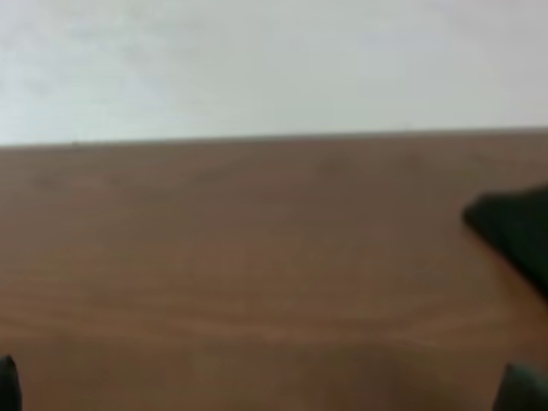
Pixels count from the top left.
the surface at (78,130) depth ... 64 cm
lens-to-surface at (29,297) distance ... 37 cm
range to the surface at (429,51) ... 55 cm
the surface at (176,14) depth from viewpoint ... 55 cm
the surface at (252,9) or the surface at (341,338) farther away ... the surface at (252,9)
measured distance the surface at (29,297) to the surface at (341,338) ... 25 cm
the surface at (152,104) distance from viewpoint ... 61 cm
